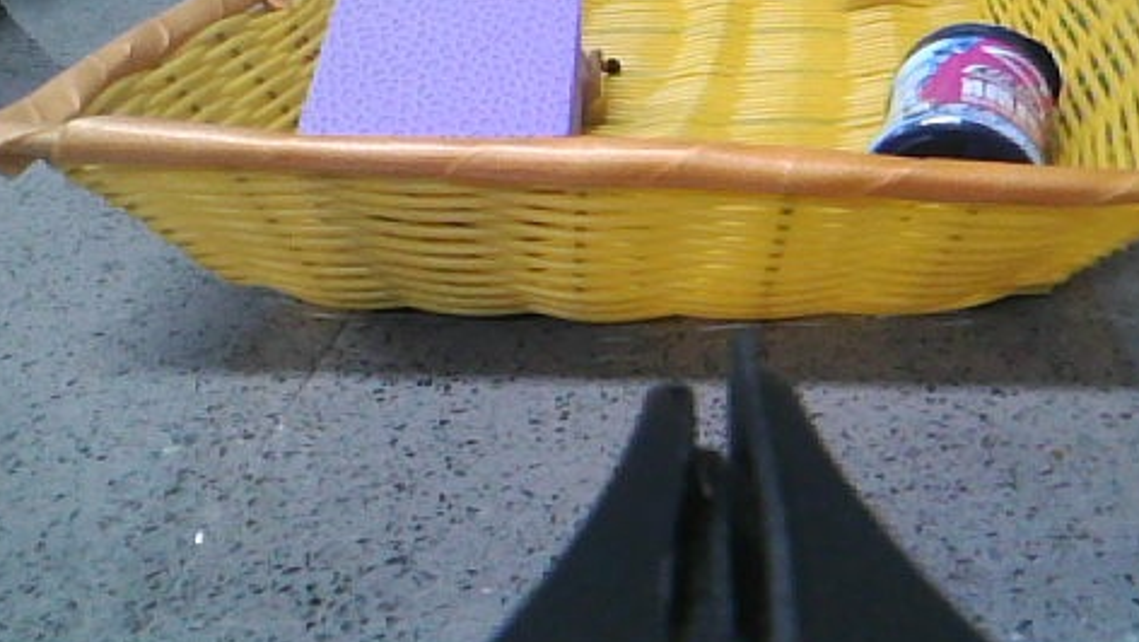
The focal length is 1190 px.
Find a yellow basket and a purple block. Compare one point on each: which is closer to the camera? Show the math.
Yellow basket: pixel (732, 196), depth: about 25.4 cm
Purple block: pixel (430, 51), depth: about 28.5 cm
Depths: 25.4 < 28.5
Closer to the camera: yellow basket
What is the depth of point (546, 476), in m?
0.254
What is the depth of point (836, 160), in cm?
24.8
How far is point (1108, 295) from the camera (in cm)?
31.3
